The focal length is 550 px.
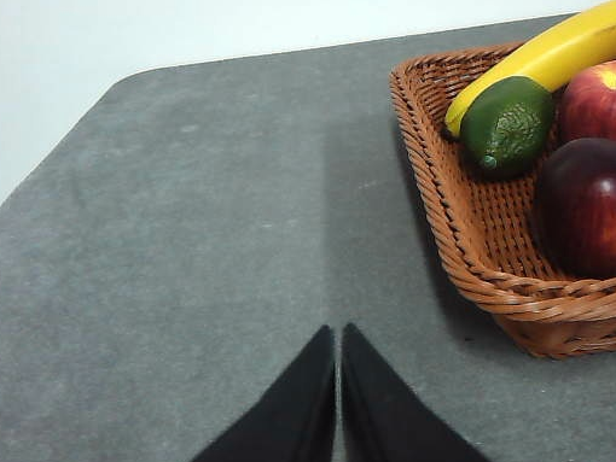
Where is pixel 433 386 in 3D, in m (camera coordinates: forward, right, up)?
(0.250, 0.057, -0.071)

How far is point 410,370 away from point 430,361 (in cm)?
1.1

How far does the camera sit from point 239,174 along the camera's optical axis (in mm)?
446

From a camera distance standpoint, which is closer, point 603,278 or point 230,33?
point 603,278

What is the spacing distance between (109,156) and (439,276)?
337mm

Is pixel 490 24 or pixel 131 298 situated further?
pixel 490 24

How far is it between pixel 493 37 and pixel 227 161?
0.38 meters

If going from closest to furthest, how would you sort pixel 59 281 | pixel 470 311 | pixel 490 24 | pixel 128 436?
pixel 128 436, pixel 470 311, pixel 59 281, pixel 490 24

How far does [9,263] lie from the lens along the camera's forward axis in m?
0.39

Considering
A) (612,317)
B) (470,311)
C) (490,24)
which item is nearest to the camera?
(612,317)

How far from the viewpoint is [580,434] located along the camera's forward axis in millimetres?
220

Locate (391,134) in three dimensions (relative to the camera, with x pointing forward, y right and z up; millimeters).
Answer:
(464, 72, 83)

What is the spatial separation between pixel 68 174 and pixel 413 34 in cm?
44.7

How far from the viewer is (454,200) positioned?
26.8 centimetres

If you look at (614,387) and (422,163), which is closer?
(614,387)

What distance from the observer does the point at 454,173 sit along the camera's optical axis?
36.3 cm

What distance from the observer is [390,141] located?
17.86 inches

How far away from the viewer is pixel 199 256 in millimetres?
360

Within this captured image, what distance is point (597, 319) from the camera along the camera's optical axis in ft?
0.65

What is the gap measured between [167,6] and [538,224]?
0.54 meters

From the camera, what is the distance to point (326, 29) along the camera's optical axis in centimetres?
68.6

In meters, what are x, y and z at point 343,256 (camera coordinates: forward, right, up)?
(0.337, 0.022, -0.016)

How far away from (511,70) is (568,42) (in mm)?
42
